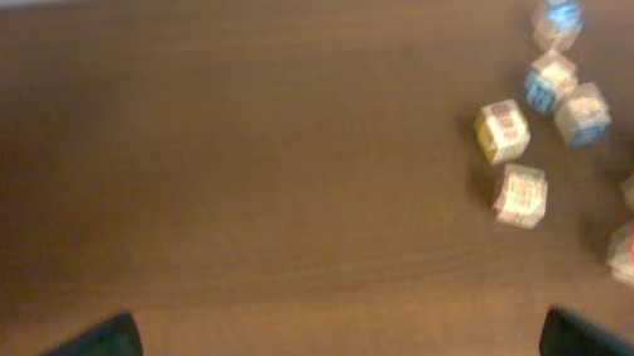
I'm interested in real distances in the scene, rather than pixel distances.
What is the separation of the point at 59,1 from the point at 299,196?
43.5cm

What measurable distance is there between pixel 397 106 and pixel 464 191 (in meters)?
0.110

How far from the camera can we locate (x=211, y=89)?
447 millimetres

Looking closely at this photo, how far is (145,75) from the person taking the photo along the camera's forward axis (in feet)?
1.537

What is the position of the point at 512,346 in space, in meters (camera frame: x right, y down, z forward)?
(0.144, 0.124, 0.288)

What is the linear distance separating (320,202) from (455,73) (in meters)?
0.198

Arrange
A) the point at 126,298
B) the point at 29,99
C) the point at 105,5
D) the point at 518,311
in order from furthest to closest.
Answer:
the point at 105,5, the point at 29,99, the point at 126,298, the point at 518,311

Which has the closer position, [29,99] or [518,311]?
[518,311]

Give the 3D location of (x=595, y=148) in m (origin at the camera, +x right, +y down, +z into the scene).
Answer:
(0.255, -0.027, 0.358)

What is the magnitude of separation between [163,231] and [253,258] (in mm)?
87

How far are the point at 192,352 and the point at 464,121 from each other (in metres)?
0.311

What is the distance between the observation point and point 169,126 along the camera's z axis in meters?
0.428

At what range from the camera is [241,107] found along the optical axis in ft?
1.408

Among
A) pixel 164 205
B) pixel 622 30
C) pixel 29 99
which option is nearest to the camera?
pixel 164 205

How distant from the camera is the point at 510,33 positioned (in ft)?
1.436

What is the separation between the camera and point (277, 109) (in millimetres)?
423

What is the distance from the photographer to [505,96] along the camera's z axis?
0.397m

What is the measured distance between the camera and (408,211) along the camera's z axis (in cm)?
35.0

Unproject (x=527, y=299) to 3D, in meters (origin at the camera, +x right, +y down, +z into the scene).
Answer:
(0.162, 0.094, 0.302)

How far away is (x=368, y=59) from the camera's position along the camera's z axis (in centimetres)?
44.2

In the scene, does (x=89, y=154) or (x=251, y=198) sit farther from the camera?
(x=89, y=154)

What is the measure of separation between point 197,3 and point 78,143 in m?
0.221

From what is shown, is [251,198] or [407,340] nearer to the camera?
[407,340]
